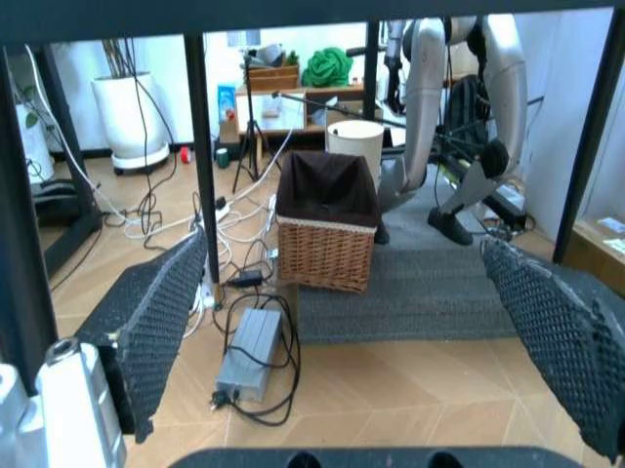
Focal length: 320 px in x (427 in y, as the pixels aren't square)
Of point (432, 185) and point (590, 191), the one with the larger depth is point (432, 185).
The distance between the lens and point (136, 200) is 1.97 meters.
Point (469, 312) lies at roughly 1.01 meters from the camera.
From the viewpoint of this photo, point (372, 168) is 1.38 meters away.
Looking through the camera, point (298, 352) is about 1.02 meters away.
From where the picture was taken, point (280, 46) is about 2.18 meters away.
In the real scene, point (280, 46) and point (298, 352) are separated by 1.72 meters, point to point.
